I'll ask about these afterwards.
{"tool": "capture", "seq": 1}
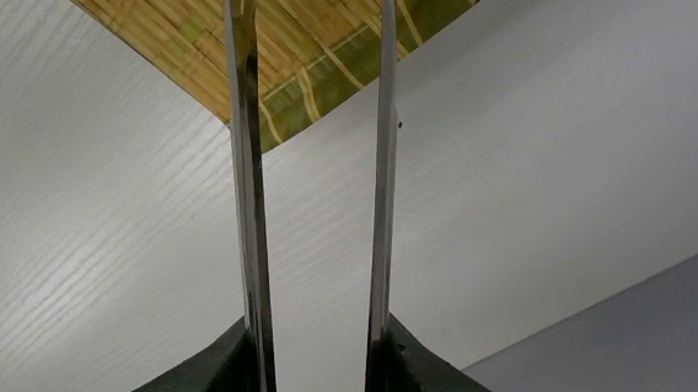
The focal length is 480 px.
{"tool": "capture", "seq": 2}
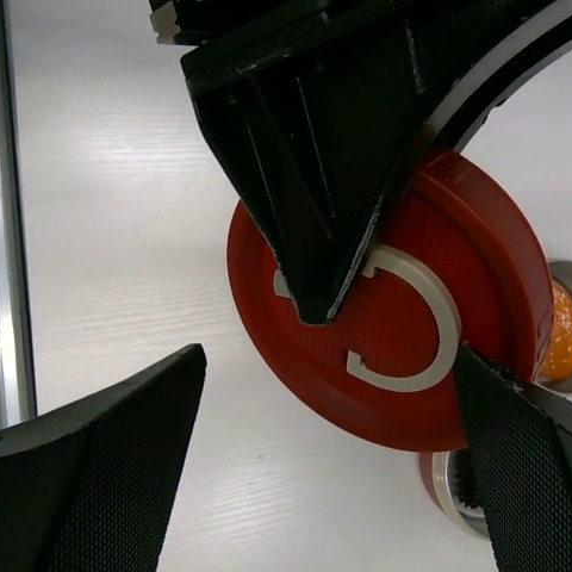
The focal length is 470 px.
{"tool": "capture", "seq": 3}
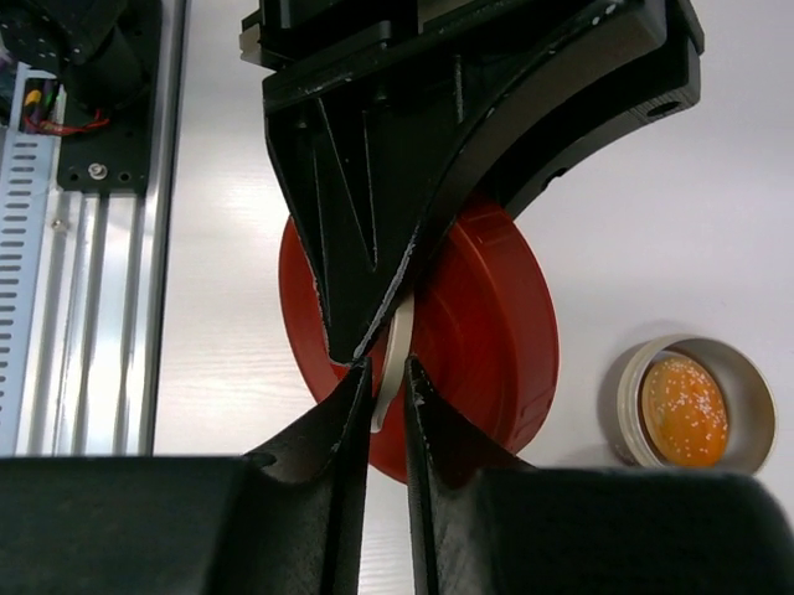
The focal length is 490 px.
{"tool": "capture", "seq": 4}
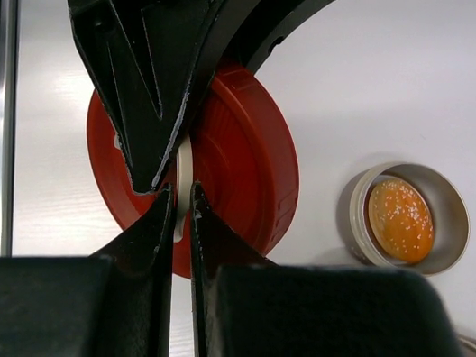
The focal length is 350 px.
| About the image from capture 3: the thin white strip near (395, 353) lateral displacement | right 0.3 cm |
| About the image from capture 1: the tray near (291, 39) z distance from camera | 15.8 cm |
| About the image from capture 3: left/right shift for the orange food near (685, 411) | right 21.4 cm |
